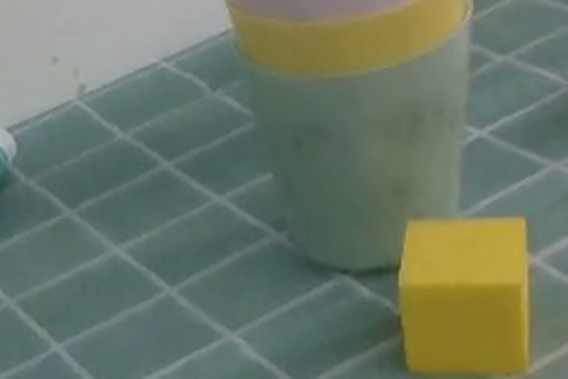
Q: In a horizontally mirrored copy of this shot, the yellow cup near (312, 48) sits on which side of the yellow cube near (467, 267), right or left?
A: right
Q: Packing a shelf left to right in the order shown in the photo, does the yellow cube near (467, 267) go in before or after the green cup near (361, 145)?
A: after
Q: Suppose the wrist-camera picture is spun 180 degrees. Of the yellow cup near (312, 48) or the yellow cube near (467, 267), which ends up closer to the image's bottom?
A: the yellow cup
